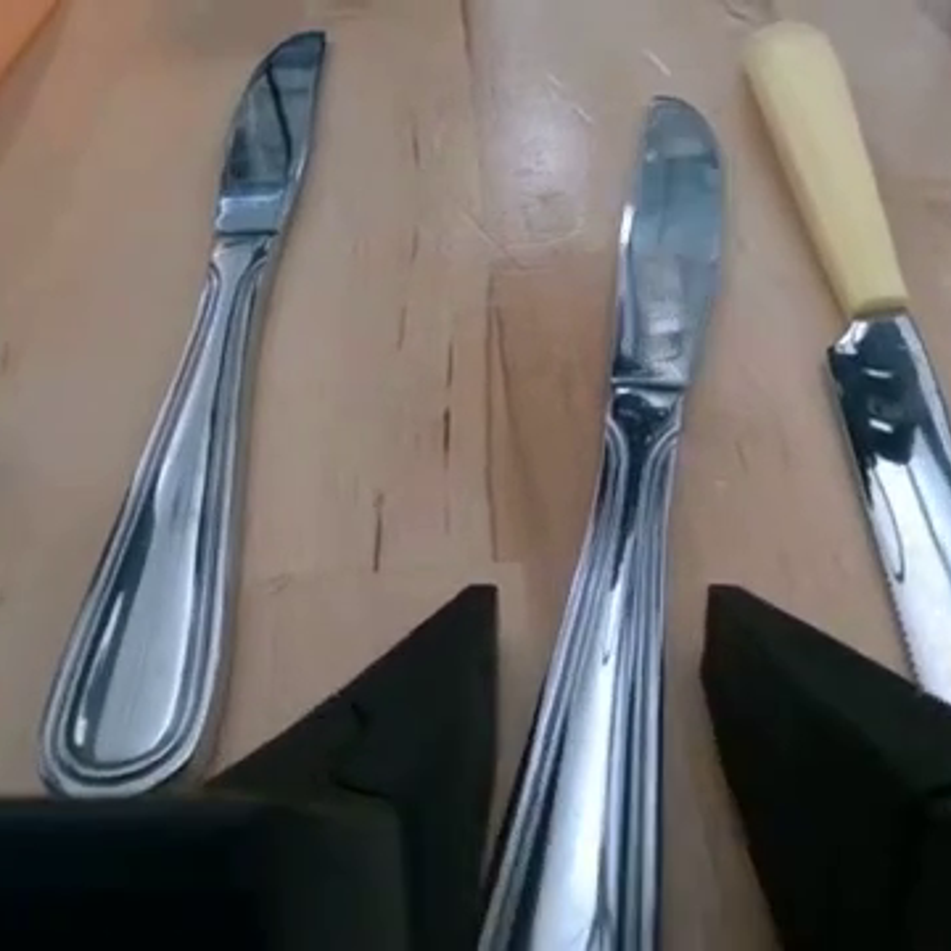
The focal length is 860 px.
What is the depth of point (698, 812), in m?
0.095
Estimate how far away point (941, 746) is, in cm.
6.5
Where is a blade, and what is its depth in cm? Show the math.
Location: (669, 223)
Edge pixels: (623, 240), (720, 246)
Size in pixels = √((720 − 623)² + (246 − 240)²) = 97 px
Physical size ≈ 1.7 cm
Depth = focal length × physical size / size in pixels = 860 × 1.7 / 97 = 15.1 cm
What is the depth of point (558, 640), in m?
0.104
